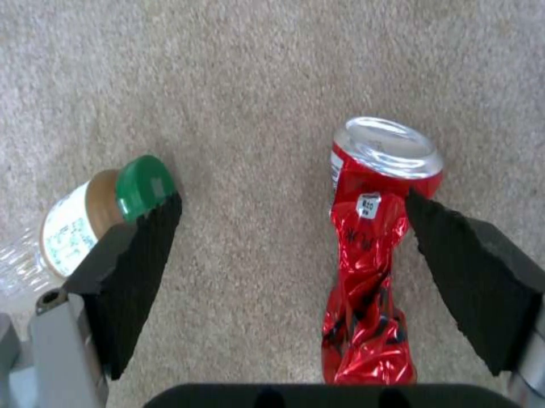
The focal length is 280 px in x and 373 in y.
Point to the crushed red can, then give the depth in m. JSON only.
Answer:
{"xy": [372, 255], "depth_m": 0.148}

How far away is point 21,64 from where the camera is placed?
9.68 inches

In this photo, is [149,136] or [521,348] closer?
[521,348]

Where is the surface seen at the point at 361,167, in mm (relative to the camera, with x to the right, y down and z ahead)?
(46, -15, 145)

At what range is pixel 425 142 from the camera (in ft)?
0.505

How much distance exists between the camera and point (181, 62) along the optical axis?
20.5cm

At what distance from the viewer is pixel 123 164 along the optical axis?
0.232 metres

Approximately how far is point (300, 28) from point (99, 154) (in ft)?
0.604

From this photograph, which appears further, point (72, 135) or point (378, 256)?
point (72, 135)

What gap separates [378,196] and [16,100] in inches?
12.48

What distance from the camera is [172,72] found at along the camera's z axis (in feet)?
0.682

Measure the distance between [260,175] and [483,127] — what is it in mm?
140

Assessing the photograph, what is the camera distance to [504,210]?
16.5 cm

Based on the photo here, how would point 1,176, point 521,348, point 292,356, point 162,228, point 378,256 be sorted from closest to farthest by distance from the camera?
point 521,348, point 162,228, point 378,256, point 292,356, point 1,176

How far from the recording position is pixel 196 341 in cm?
22.7

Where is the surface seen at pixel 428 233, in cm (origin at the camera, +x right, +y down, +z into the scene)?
(6.1, 0.8, 10.8)

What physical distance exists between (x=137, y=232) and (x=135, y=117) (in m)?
0.156

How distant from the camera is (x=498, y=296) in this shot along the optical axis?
0.077 meters
